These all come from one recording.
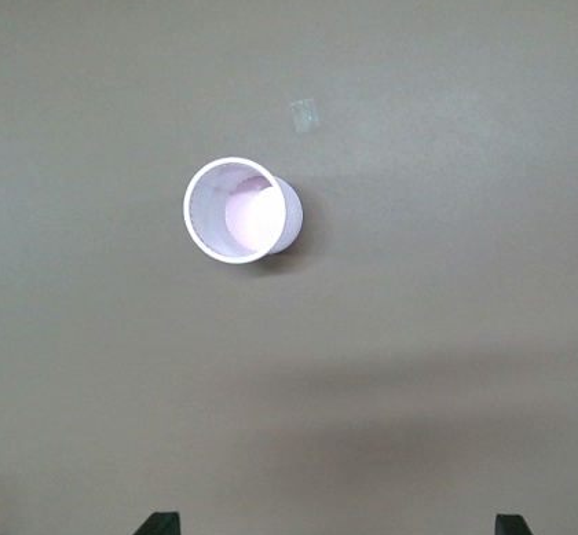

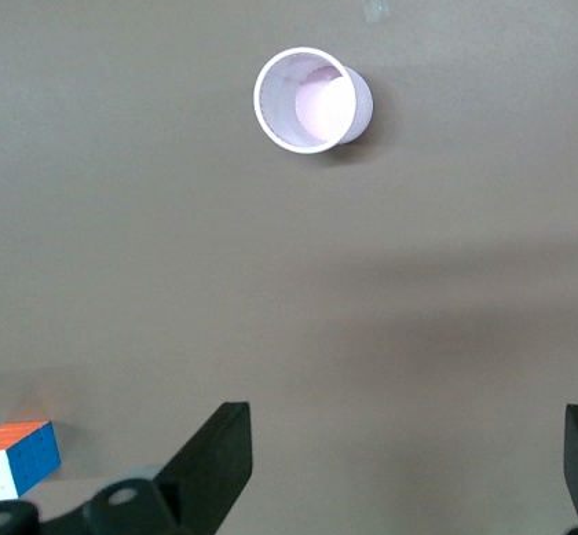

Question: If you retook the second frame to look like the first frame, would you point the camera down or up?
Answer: Up.

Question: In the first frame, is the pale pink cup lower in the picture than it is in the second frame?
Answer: Yes.

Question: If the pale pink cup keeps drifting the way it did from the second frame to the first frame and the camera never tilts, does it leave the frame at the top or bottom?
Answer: Bottom.

